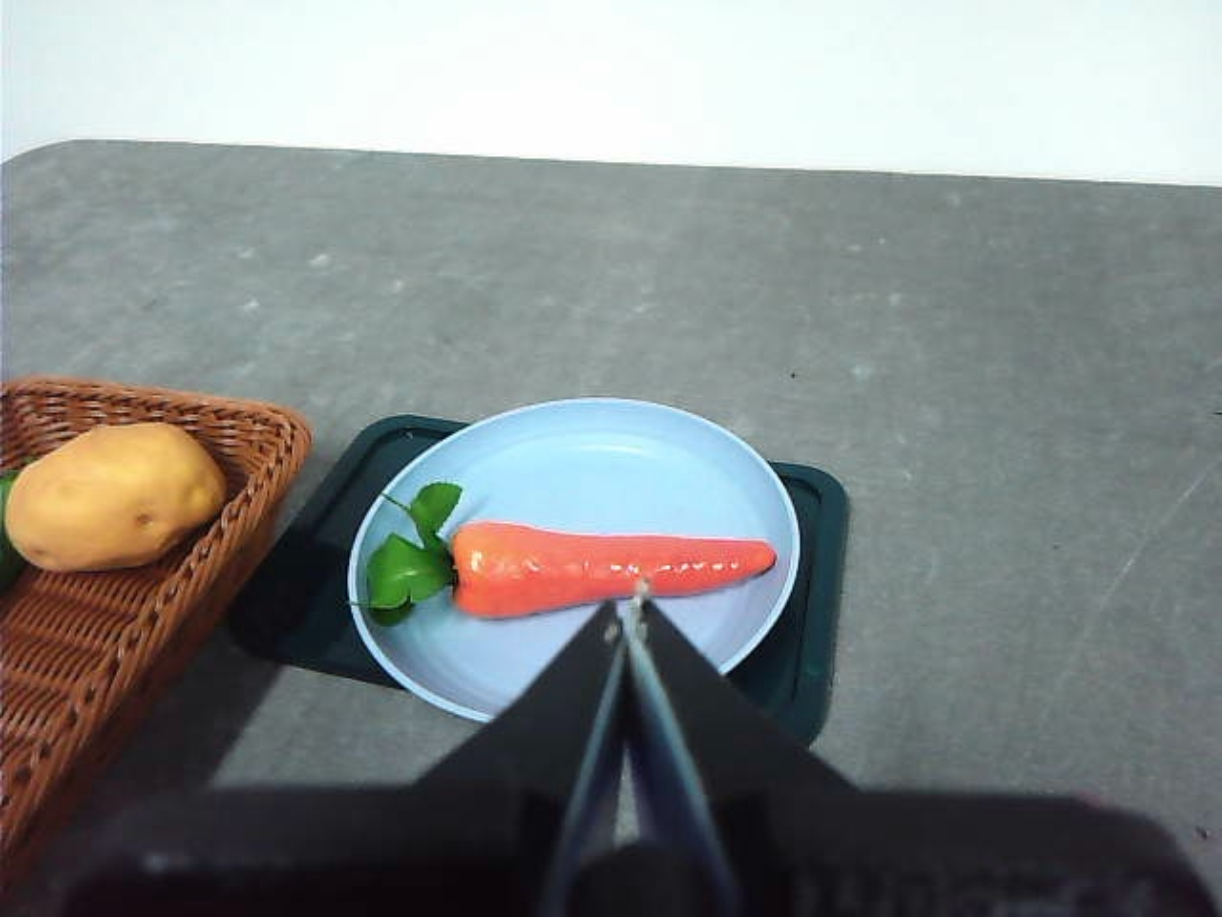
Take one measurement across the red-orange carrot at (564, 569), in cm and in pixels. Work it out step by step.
Actual size ≈ 13.2 cm
Endpoints: (455, 569), (764, 569)
Size in the image = 764 - 455 = 309 px
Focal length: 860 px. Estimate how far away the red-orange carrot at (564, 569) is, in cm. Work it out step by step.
Distance = focal length * actual size / size in the image = 860 * 13.2 / 309 = 36.7 cm
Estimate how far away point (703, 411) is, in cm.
49.5
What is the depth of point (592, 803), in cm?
9.4
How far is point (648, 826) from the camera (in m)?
0.11
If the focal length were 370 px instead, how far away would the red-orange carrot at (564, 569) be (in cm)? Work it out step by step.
Distance = focal length * actual size / size in the image = 370 * 13.2 / 309 = 15.8 cm
